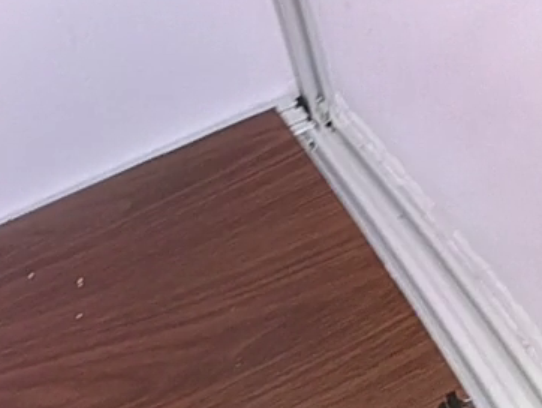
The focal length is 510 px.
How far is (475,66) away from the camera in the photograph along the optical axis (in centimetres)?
24.1

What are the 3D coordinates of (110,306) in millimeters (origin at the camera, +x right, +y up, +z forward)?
(-120, -79, 365)

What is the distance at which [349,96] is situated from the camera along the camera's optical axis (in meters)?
0.46

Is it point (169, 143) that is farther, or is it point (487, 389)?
point (169, 143)

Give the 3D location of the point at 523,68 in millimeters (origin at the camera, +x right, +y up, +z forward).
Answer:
(113, 57, 202)

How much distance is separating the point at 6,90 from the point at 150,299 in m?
0.26

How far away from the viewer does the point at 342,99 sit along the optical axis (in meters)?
0.48

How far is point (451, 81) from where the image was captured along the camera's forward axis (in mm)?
272

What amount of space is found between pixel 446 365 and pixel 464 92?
0.498 ft

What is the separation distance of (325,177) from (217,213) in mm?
92

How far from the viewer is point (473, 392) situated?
254 millimetres

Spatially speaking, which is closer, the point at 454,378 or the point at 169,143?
the point at 454,378

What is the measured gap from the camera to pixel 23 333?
361 millimetres

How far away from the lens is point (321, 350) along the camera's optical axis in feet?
0.98

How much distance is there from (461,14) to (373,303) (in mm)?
179

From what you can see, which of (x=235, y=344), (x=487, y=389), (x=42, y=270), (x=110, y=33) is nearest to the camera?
(x=487, y=389)

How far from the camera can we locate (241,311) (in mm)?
335

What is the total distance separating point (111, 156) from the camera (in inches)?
20.11

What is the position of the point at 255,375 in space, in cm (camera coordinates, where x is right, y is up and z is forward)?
(-0.8, -10.4, 29.8)

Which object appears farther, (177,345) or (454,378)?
(177,345)

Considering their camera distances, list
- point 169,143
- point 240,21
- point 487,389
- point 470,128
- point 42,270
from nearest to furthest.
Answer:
point 487,389 < point 470,128 < point 42,270 < point 240,21 < point 169,143

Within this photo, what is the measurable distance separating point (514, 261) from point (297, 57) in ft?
1.02

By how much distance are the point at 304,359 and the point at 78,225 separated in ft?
0.84
